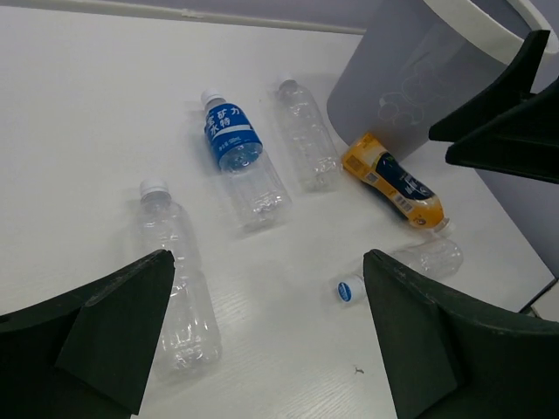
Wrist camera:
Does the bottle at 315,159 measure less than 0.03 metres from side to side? nope
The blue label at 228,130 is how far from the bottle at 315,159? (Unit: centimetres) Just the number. 15.9
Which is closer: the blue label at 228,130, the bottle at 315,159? blue label
